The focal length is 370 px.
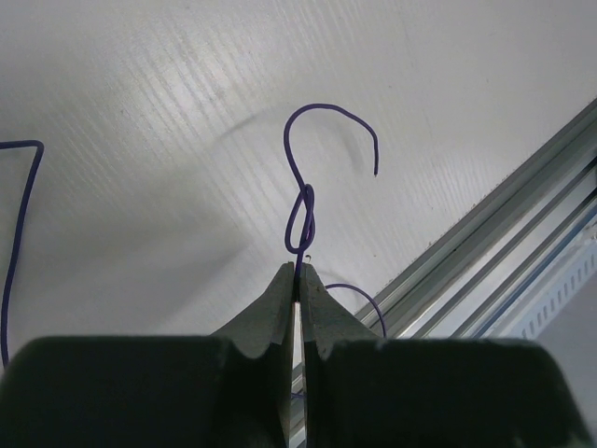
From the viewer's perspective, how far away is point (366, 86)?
18.2 cm

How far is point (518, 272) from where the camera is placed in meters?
0.29

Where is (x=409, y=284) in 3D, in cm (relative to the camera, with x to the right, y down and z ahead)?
(7.0, 3.5, 23.4)

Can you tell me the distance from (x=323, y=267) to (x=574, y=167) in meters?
0.25

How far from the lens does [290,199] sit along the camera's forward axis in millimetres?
176

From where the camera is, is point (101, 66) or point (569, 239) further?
point (569, 239)

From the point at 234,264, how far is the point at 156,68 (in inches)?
3.43

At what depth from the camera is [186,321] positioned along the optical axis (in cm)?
16.6

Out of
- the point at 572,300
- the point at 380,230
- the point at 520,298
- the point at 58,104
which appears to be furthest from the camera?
the point at 572,300

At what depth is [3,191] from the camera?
12.3 cm

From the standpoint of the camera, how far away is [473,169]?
236 mm

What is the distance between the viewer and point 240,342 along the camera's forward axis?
0.07 metres

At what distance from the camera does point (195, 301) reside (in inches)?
6.52

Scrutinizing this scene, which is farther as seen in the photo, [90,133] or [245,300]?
[245,300]

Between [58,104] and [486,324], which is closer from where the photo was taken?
[58,104]

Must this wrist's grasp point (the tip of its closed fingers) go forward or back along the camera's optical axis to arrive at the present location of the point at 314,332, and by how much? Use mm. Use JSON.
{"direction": "back", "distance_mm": 70}

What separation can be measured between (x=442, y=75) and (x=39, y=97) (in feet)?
0.63

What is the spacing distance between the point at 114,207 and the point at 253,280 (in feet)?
0.23

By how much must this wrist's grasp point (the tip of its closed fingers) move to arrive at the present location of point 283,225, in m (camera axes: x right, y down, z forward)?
(-0.007, -0.019, 0.028)

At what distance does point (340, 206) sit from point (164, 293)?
0.10 m

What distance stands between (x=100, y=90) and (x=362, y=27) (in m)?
0.12

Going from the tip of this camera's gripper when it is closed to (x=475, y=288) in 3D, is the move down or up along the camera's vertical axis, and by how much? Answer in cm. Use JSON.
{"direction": "down", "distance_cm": 2.7}

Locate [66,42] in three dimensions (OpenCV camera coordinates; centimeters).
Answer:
(-7.9, -6.3, 12.2)

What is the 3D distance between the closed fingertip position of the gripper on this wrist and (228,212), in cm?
4.2

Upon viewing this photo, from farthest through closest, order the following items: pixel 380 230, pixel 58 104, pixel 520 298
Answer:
pixel 520 298 → pixel 380 230 → pixel 58 104

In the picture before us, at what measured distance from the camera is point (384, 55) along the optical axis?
0.18 metres

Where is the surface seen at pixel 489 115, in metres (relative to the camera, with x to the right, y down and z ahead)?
(0.120, -0.073, 0.231)
